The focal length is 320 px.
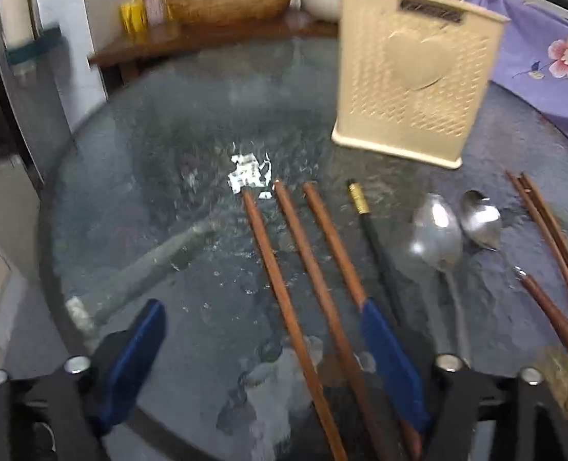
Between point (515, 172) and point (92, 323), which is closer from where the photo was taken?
point (92, 323)

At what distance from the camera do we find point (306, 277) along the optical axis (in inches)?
7.43

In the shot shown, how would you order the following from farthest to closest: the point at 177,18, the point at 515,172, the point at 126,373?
the point at 177,18
the point at 515,172
the point at 126,373

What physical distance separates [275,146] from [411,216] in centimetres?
13.9

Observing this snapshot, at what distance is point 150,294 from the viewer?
0.582ft

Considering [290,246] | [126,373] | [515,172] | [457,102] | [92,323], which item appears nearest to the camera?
[126,373]

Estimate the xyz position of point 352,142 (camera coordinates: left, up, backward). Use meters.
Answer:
(-0.067, 0.084, -0.292)

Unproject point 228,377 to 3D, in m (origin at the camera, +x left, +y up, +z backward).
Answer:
(0.027, -0.075, -0.145)

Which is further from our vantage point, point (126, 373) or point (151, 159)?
point (151, 159)

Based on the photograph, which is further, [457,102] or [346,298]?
[457,102]

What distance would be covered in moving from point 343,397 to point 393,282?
0.078 meters

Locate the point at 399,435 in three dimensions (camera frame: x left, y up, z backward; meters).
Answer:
(-0.058, -0.100, -0.122)

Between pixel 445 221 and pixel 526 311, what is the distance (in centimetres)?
9.1

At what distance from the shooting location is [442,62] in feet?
0.726

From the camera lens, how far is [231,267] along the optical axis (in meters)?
0.193

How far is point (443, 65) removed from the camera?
8.78 inches

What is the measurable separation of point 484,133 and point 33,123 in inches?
40.06

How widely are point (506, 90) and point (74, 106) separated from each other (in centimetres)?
119.0

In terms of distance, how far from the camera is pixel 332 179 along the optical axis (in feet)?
0.829

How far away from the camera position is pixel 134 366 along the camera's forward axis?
7.6 cm

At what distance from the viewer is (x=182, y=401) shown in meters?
0.135

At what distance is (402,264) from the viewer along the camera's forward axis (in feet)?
0.637

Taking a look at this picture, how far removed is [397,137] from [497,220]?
0.129 metres
